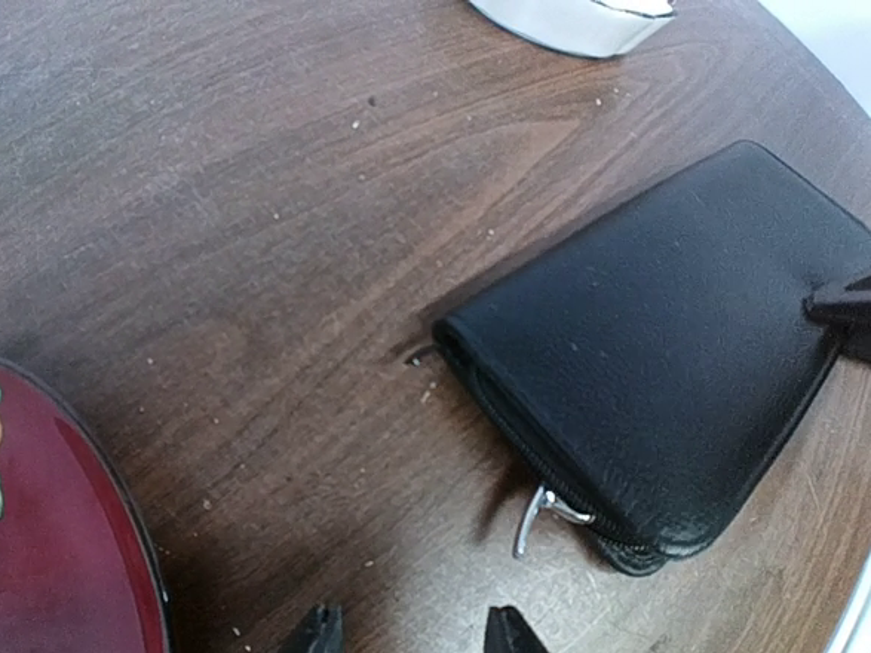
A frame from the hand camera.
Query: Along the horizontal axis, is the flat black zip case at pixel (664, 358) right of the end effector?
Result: yes
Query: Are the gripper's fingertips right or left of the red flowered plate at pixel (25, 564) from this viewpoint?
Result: right
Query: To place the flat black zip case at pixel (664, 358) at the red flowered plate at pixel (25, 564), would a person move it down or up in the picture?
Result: down
